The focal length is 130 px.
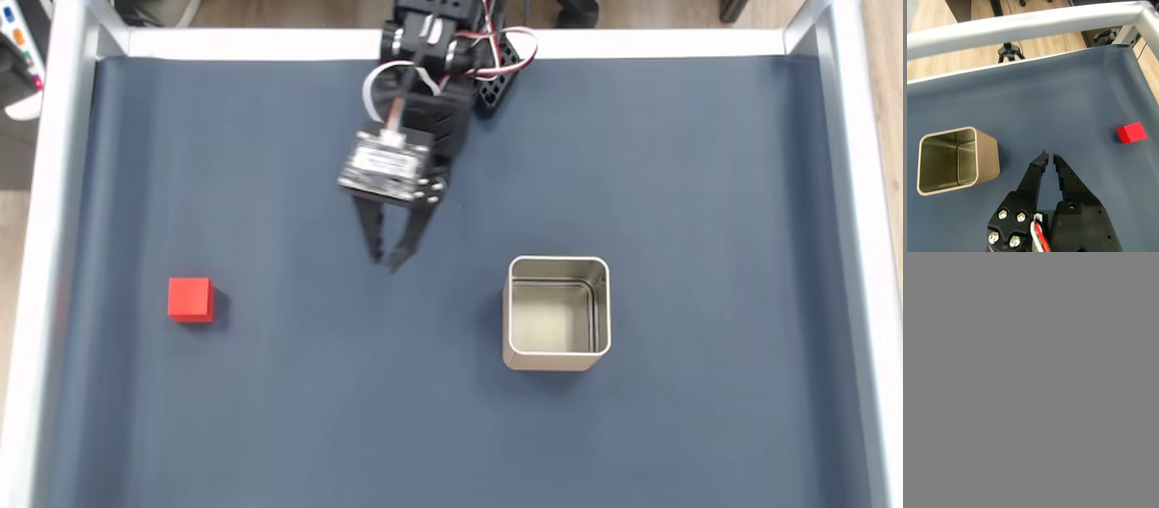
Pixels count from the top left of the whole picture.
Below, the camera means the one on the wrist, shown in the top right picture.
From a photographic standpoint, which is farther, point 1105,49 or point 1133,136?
point 1105,49

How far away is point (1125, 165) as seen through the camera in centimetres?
20.8

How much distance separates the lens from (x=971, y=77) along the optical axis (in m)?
0.27

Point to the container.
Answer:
[956, 159]

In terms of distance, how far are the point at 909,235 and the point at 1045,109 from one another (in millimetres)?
291

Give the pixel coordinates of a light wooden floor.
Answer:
[1038,47]

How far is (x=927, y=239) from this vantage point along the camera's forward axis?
203 millimetres

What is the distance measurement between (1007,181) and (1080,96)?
206mm

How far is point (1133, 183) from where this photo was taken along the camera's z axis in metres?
0.20

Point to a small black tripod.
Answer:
(1009, 52)

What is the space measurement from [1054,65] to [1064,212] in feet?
0.88

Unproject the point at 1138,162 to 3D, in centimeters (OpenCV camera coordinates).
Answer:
(18.2, 6.3, 20.7)

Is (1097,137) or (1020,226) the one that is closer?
(1020,226)

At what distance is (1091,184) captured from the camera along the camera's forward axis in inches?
8.07

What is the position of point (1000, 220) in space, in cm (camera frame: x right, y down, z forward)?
(-1.8, 5.4, 7.5)

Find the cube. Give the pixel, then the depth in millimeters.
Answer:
(1131, 133), 202 millimeters

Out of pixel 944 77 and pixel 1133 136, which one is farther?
pixel 944 77

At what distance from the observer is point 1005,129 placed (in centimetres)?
24.3

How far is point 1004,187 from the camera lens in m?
0.22

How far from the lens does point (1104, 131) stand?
0.23m

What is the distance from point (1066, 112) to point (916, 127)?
27.5 centimetres
